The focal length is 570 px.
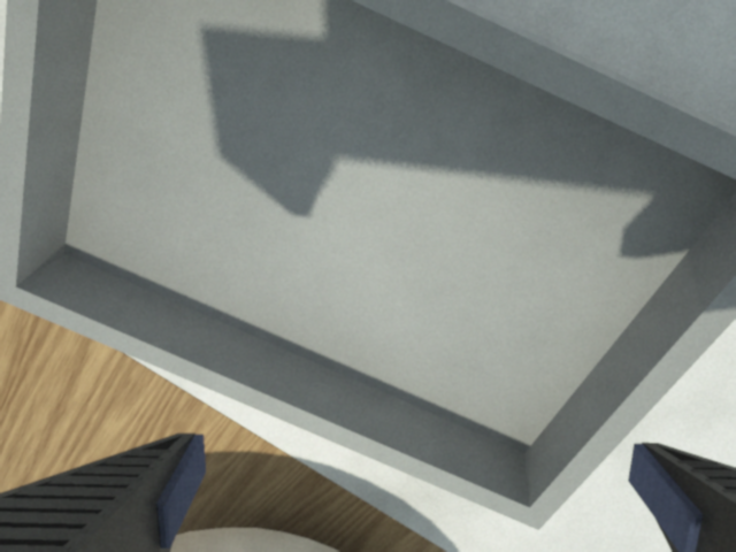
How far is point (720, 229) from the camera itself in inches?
5.36

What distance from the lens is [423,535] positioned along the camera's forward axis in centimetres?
21.8

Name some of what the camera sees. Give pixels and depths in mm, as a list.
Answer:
- tray (369, 224): 157 mm

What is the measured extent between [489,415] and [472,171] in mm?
81

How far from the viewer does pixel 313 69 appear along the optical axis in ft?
0.458

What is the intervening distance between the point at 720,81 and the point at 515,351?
0.086m

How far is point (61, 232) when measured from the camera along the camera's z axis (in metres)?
0.172

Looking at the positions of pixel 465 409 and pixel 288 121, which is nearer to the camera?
pixel 288 121

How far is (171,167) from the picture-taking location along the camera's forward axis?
0.520ft

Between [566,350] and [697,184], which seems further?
[566,350]

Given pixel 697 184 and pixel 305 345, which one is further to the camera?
pixel 305 345

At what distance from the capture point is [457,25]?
110 millimetres

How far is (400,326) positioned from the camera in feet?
0.560

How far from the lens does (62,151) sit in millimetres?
154

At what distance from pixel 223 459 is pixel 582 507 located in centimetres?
13.2

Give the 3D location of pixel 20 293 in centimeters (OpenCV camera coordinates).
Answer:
(-9.9, 0.5, 16.1)

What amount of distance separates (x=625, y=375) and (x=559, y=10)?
9.2 centimetres

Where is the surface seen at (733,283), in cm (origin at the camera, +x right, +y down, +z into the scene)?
(8.1, 0.2, 12.5)
